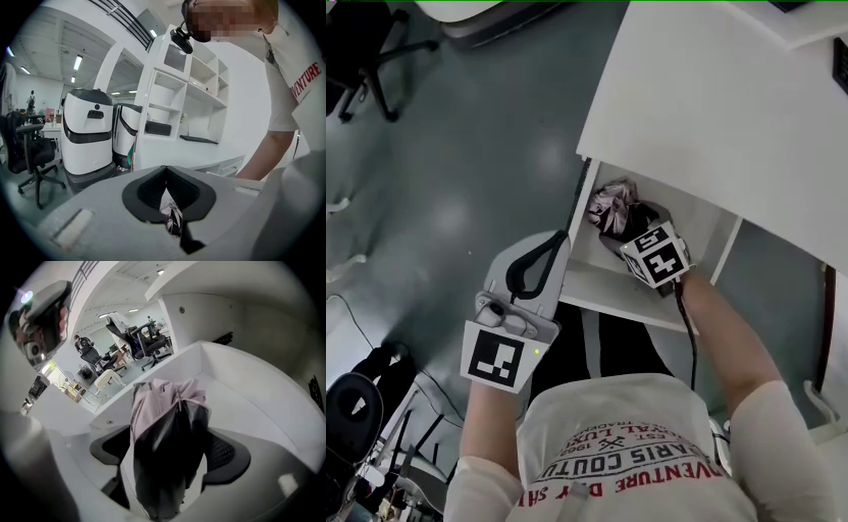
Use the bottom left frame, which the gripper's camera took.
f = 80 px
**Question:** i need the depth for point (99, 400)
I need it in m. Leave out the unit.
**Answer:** 1.54

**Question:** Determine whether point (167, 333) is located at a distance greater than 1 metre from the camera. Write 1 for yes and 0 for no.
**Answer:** 1

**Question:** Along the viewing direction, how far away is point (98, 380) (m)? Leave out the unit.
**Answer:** 0.99

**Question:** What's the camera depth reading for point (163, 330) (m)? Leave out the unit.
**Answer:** 1.50

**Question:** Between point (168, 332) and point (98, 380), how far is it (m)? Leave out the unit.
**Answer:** 1.68

